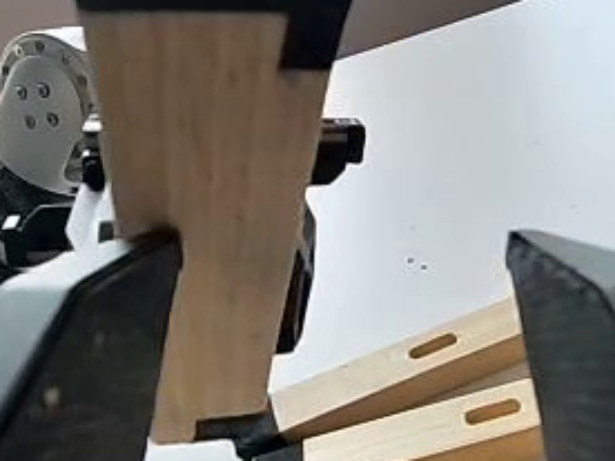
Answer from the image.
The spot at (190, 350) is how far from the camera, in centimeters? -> 14.7
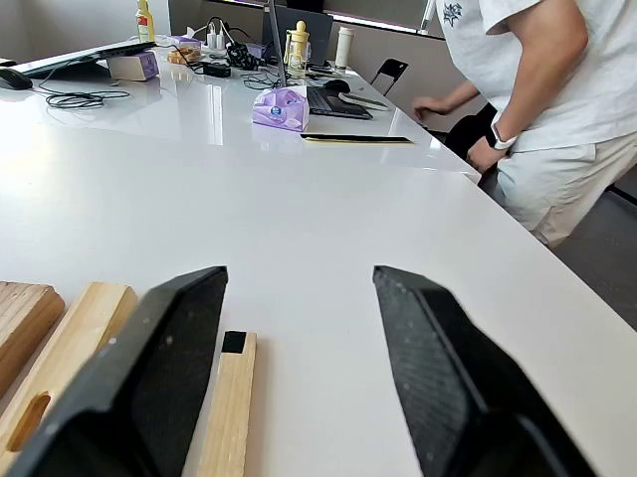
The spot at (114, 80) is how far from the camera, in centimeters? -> 77.2
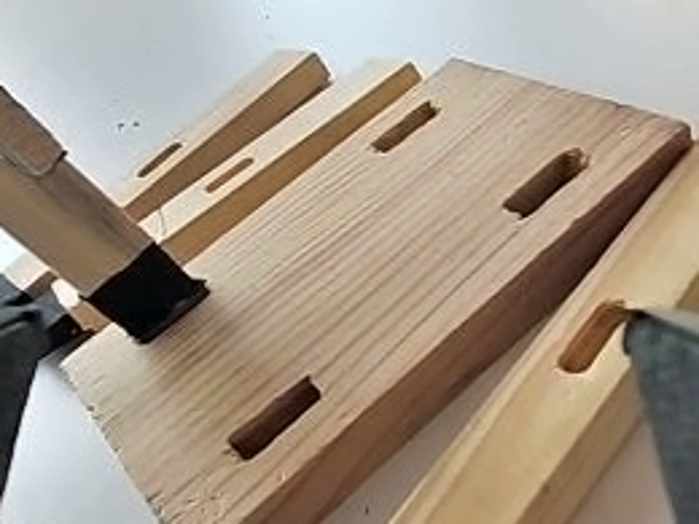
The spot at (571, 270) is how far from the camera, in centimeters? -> 28.0
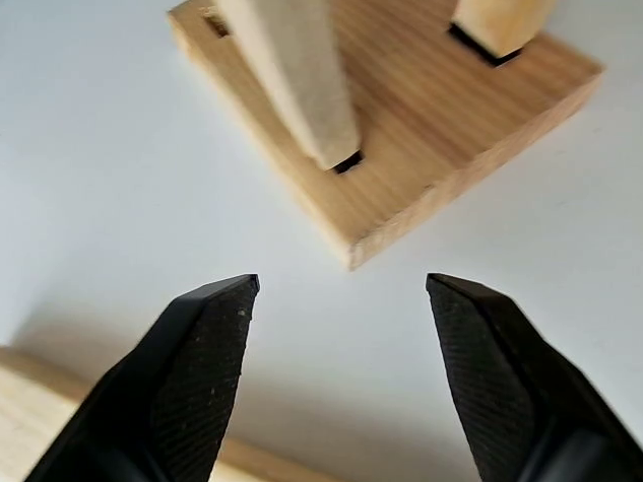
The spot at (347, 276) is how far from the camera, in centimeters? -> 14.6
